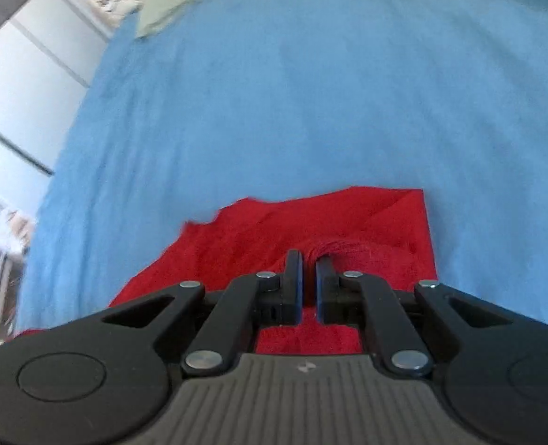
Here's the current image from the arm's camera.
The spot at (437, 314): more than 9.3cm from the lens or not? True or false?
False.

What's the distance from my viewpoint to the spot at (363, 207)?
33cm.

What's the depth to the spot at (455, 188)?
29cm.

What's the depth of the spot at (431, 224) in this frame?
29cm.

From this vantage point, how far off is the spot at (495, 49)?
30cm.

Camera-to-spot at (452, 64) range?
34cm.

